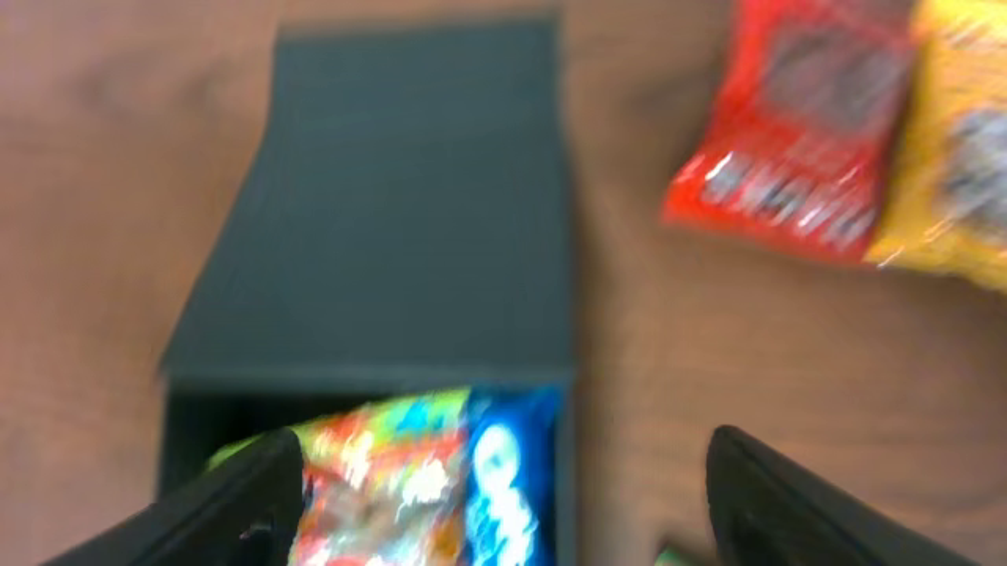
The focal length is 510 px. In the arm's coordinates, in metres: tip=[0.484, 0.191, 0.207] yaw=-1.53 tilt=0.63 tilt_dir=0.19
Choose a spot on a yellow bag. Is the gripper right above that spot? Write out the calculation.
Yellow bag: at (941, 230)
Where the gripper would land: (537, 412)
Gap right in the image ≈ 0.218 m
Gap up in the image ≈ 0.098 m
Image right, in the arm's axes = (cos(yaw), sin(yaw)) = (cos(-1.53), sin(-1.53)) = (0.041, -0.999)
Image up, in the arm's axes = (-sin(yaw), cos(yaw)) = (0.999, 0.041)
Move = gap right × image right + gap up × image up = 0.218 × (0.041, -0.999) + 0.098 × (0.999, 0.041) = (0.107, -0.214) m
Target = tip + move = (0.484, 0.191) + (0.107, -0.214) = (0.591, -0.023) m
Length of the move = √(0.107² + (-0.214)²) = 0.239 m
Lined up (within 0.02 m)? 0.239 ≥ 0.02, so no
